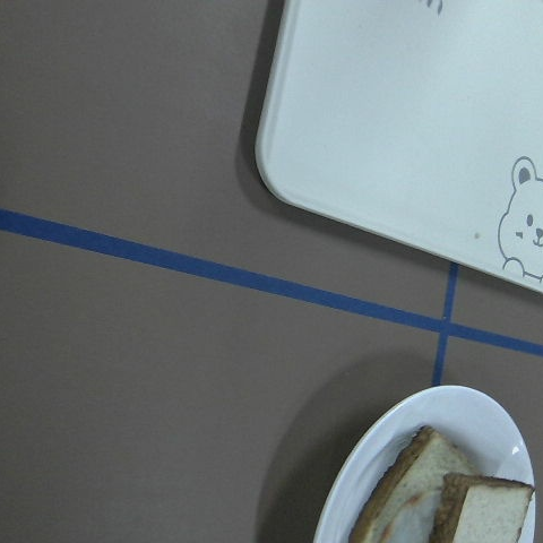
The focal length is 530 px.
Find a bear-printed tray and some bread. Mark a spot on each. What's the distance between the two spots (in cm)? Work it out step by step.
Bear-printed tray: at (419, 125), depth: about 38.8 cm
Bread: at (421, 466), depth: about 35.9 cm
Difference across the image: about 24.2 cm
Depth difference = 38.8 - 35.9 = 2.9 cm
Distance = sqrt(difference across the image^2 + depth difference^2) = sqrt(24.2^2 + 2.9^2) = 24.4 cm
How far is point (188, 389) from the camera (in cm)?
30.3
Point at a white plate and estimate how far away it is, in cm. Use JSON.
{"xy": [460, 412], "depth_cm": 37.5}
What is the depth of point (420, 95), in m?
0.388
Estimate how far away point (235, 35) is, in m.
0.313
